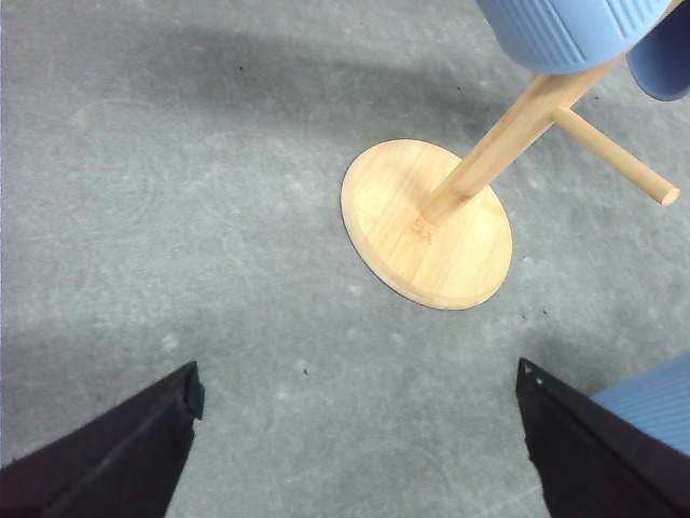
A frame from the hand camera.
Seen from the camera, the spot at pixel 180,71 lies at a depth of 36.5 centimetres.
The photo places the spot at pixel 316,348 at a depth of 31.0 centimetres.
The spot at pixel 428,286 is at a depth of 35.4 centimetres.
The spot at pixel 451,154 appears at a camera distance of 43.3 centimetres.
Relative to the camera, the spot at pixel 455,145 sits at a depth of 45.9 centimetres.
